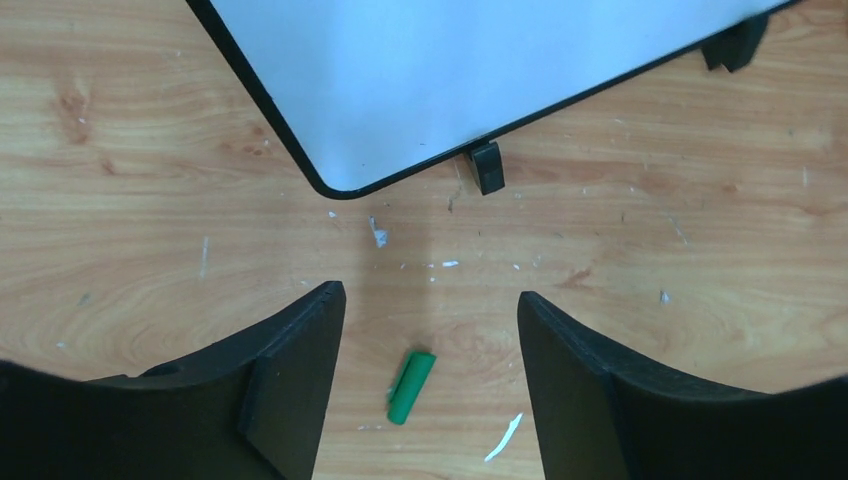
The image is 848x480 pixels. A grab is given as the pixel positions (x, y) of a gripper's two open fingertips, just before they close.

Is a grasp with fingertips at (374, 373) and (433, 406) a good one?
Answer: Yes

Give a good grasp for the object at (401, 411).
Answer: [[379, 373], [437, 394]]

